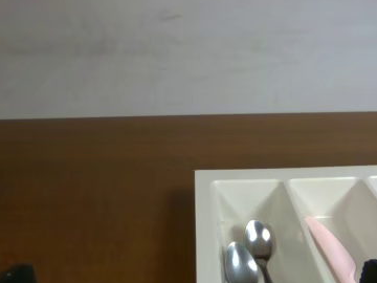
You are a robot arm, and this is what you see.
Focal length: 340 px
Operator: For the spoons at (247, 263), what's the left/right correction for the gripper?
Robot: Right 0.040 m.
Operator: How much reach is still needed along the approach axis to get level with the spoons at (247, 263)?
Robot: 0.155 m.
